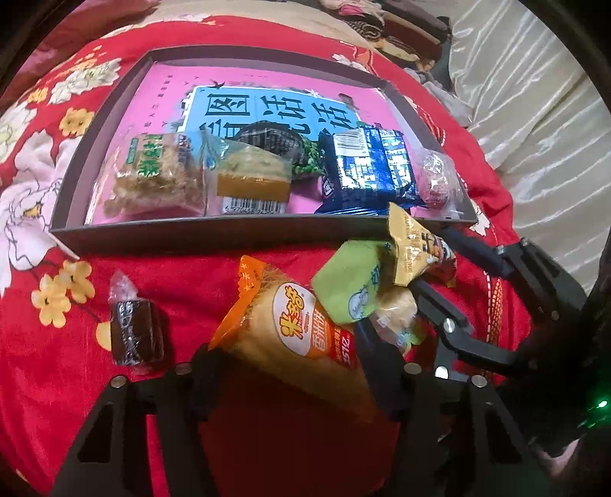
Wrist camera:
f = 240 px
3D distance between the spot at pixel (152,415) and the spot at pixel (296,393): 7 cm
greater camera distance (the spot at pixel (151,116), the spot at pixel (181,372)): The spot at pixel (151,116)
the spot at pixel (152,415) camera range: 8 cm
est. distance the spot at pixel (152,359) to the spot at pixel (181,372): 2 cm
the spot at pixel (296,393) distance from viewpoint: 11 cm
